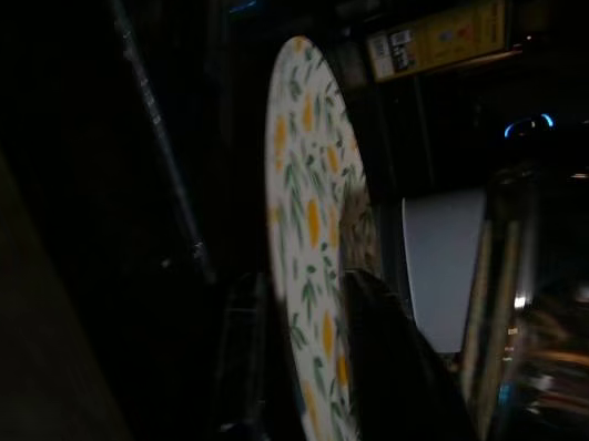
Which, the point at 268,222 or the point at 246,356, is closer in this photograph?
the point at 246,356

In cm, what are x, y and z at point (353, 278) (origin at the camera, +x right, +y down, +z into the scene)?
(1.4, 1.4, 10.6)

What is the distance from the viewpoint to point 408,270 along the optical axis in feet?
1.518

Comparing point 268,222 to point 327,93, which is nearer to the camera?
point 268,222

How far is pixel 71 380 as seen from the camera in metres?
0.147

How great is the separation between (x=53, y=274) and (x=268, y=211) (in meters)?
0.076

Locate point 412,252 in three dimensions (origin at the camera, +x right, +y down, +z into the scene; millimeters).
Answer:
(121, 32, 470)

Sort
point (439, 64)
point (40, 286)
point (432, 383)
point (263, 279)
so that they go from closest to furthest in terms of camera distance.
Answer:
point (432, 383) < point (263, 279) < point (40, 286) < point (439, 64)

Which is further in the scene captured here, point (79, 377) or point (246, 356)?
point (79, 377)

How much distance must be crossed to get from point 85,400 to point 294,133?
11.6 cm

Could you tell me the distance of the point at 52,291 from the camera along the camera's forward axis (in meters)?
0.139

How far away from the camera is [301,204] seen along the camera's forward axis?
153 millimetres

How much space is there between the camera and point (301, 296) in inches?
5.00

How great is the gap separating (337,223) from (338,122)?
0.053 meters

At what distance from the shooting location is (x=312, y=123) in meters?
0.183

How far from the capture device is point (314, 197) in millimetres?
174

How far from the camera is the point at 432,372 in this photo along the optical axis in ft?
0.232

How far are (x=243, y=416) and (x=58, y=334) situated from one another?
105 millimetres

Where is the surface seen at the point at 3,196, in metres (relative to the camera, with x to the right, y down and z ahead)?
(-0.087, -0.007, 0.132)

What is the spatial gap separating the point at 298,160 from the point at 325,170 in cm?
3.6

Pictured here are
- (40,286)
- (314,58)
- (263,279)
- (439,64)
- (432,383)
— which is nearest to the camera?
(432,383)

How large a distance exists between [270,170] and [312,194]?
57mm

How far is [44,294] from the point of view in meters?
0.139
